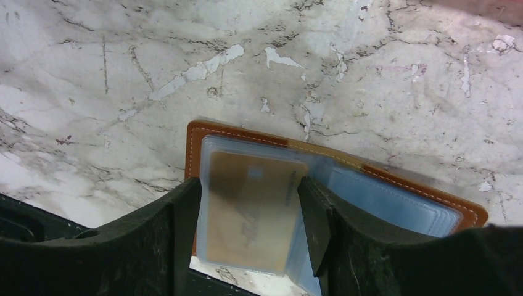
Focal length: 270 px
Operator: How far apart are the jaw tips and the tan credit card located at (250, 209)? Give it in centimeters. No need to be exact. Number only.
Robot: 2
